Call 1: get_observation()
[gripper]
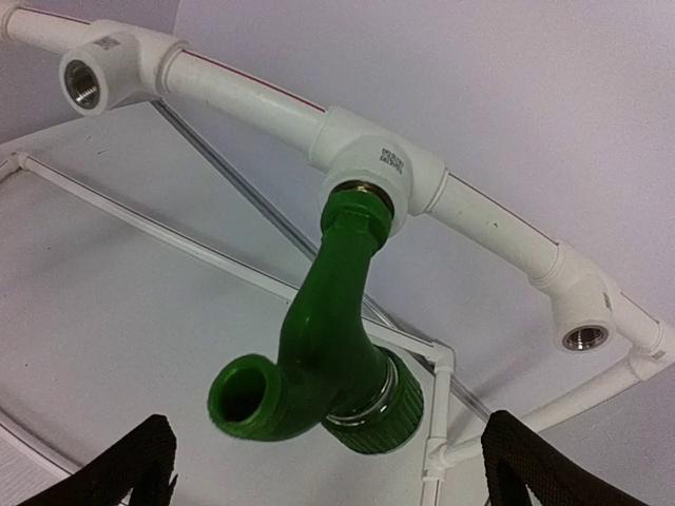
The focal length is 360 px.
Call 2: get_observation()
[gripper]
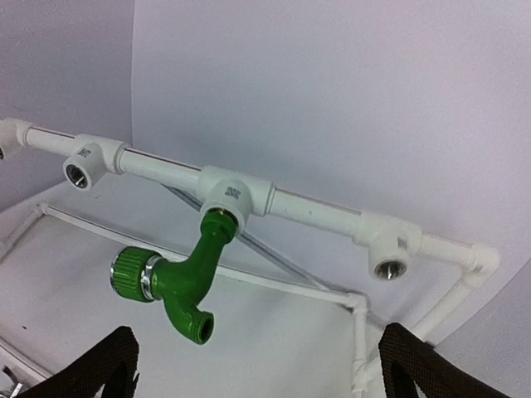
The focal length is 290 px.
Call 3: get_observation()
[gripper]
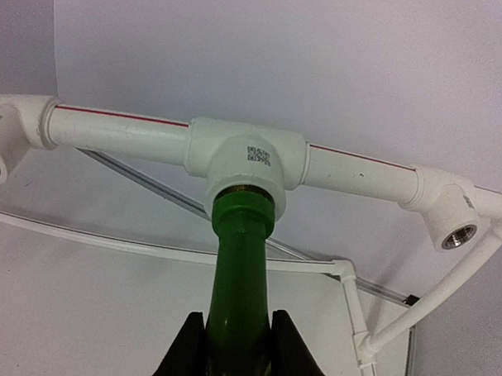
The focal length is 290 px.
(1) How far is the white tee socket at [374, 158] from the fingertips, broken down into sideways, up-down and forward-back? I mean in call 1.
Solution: right 0.6 inches, up 2.3 inches, forward 3.3 inches
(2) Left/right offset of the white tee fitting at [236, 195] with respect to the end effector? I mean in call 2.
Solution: left 0.8 inches
